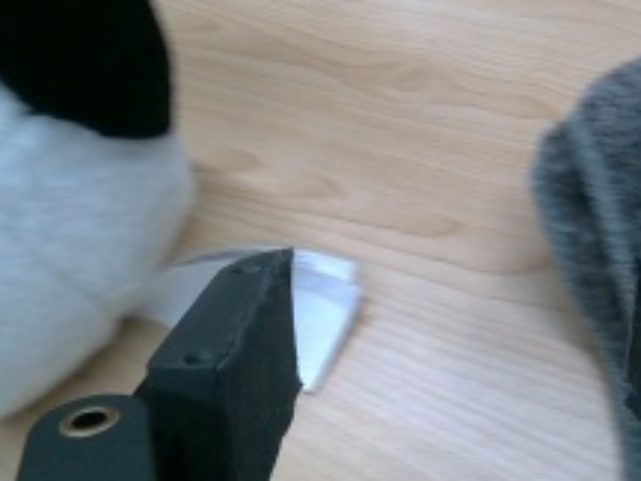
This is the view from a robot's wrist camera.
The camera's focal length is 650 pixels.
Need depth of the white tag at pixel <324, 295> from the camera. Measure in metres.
0.208m
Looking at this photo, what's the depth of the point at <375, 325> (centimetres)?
19.8cm
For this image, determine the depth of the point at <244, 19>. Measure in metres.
0.303m
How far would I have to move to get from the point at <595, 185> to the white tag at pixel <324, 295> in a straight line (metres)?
0.092m
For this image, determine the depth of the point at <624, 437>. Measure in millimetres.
156mm
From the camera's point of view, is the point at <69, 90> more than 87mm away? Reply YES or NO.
YES
